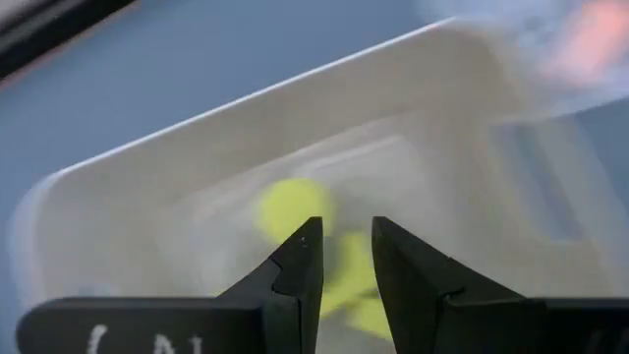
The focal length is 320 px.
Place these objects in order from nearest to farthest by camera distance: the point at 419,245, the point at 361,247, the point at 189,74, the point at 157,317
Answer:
1. the point at 157,317
2. the point at 419,245
3. the point at 361,247
4. the point at 189,74

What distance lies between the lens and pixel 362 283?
18.4 centimetres

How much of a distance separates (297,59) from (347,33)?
0.037 metres

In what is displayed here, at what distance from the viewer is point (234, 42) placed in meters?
0.209

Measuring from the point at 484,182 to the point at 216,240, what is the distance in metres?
0.166

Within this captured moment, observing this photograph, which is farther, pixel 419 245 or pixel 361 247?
pixel 361 247

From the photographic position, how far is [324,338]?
183 millimetres

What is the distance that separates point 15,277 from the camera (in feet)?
0.643

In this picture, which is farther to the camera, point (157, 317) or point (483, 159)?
point (483, 159)

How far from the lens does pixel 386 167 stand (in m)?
0.195

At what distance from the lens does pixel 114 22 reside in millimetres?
214

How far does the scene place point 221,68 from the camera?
0.208 metres

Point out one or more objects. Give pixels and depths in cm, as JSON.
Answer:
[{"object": "pale tray", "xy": [294, 108], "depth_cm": 20.1}]

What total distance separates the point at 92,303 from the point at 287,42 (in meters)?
0.201

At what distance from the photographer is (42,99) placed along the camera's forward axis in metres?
0.209

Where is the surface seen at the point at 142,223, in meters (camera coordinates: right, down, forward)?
(-0.108, 0.027, 0.196)

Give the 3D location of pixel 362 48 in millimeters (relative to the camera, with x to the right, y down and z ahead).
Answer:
(29, -85, 206)

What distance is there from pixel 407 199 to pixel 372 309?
6.7 centimetres
